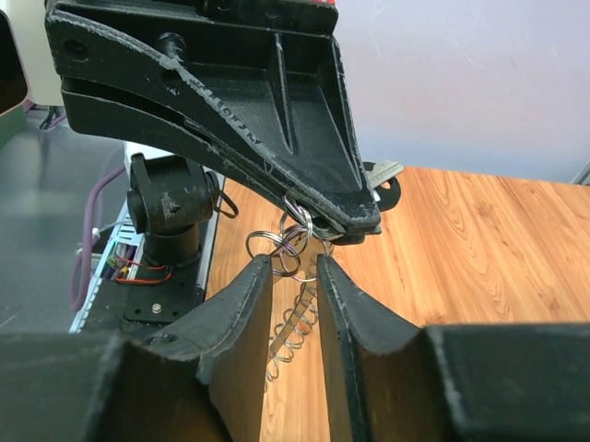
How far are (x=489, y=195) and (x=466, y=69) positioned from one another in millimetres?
219

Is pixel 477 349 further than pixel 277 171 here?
No

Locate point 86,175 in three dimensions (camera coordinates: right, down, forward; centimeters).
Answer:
(-30.5, -6.7, 57.7)

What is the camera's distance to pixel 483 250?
23.09 inches

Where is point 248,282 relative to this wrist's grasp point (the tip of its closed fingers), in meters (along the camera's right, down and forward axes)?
(-0.009, 0.000, -0.036)

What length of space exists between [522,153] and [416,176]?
23.8 cm

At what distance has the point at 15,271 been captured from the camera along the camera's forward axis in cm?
44.8

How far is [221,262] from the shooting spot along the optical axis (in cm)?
50.3

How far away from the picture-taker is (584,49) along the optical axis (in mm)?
623

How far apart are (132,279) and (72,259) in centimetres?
8.0

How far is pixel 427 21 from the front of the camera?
1.948ft

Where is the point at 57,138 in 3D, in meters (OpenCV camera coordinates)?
(-0.377, -0.131, 0.626)

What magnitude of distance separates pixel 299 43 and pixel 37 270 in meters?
0.443

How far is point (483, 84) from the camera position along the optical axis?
661 millimetres

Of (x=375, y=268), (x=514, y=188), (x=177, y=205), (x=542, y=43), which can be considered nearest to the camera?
(x=177, y=205)

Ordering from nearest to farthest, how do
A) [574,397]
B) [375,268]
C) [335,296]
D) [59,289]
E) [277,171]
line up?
[574,397] < [335,296] < [277,171] < [59,289] < [375,268]

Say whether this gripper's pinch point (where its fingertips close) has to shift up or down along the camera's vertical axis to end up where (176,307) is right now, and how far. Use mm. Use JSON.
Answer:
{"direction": "down", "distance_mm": 79}

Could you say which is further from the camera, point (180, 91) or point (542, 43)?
point (542, 43)

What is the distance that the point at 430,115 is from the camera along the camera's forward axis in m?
0.699

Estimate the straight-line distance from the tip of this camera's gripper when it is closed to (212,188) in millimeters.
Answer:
283

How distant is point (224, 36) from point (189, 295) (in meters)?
0.360

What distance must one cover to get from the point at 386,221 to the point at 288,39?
18.91 inches

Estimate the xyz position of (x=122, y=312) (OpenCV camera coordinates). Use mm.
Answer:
(-187, 99, 429)

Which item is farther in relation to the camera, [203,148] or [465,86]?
[465,86]

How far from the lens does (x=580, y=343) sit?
3.3cm

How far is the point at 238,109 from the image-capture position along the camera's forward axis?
14.1 cm

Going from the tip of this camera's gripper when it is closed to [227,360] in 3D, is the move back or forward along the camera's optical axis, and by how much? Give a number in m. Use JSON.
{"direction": "back", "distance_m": 0.086}
